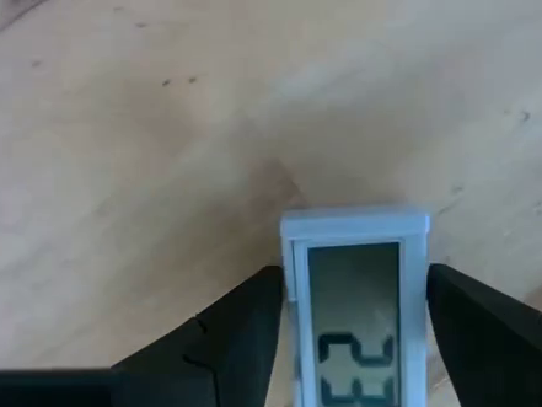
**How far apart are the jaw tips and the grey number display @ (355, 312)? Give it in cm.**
I'd put it at 1.4 cm.

